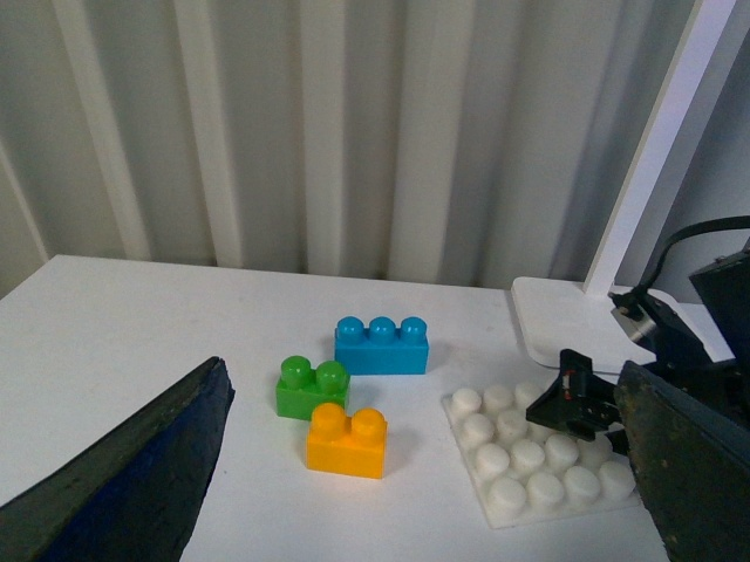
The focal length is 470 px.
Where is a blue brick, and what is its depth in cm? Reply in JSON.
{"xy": [381, 348], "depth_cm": 47.4}
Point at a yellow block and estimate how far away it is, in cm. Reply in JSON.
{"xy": [345, 445], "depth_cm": 37.5}
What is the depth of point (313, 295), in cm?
62.1
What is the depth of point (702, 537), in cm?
7.6
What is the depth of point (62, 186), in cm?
67.9
